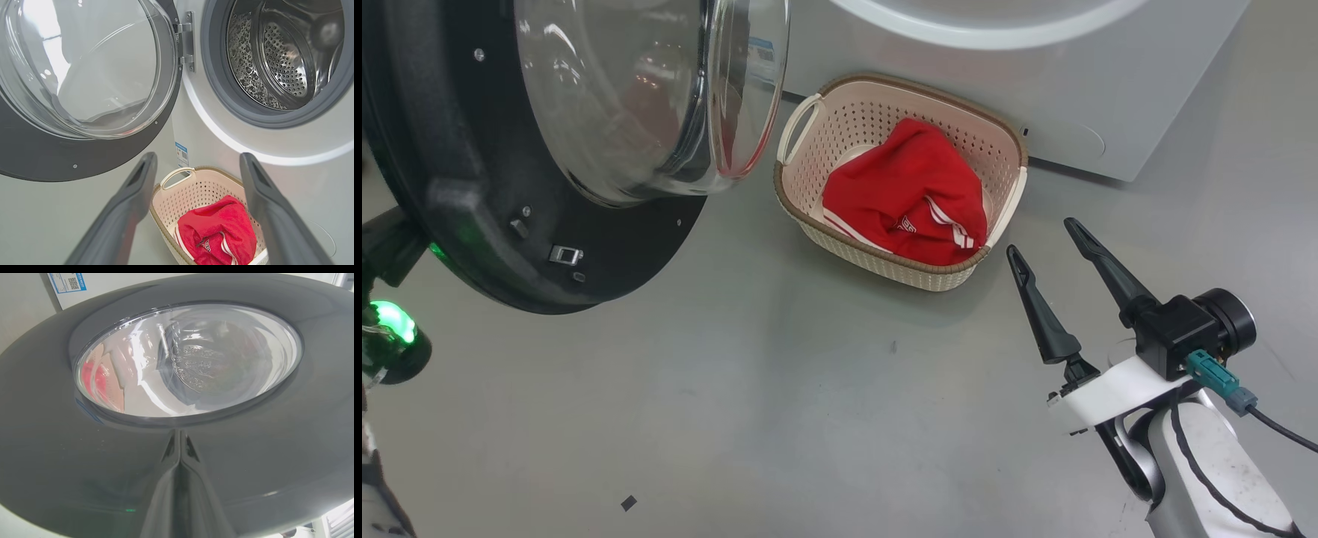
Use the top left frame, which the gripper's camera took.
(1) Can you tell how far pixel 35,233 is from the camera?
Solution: About 630 millimeters.
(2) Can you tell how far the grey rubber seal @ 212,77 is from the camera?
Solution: About 506 millimeters.
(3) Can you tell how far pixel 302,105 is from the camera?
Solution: About 384 millimeters.
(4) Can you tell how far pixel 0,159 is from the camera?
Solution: About 285 millimeters.
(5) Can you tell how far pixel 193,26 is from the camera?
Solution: About 481 millimeters.
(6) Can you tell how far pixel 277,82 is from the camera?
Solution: About 417 millimeters.
